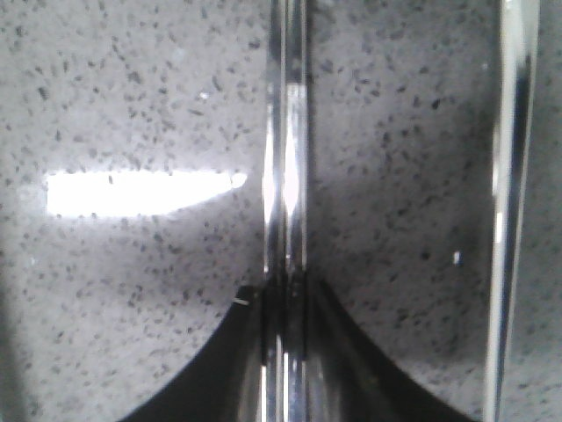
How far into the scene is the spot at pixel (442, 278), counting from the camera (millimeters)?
about 121 mm
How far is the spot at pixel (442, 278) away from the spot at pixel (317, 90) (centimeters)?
about 6.2 cm
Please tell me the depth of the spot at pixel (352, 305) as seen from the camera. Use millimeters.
about 124 mm
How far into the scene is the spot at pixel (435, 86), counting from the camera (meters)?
about 0.108 m
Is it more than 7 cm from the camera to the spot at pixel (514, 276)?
yep
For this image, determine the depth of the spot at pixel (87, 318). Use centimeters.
about 13.0 cm
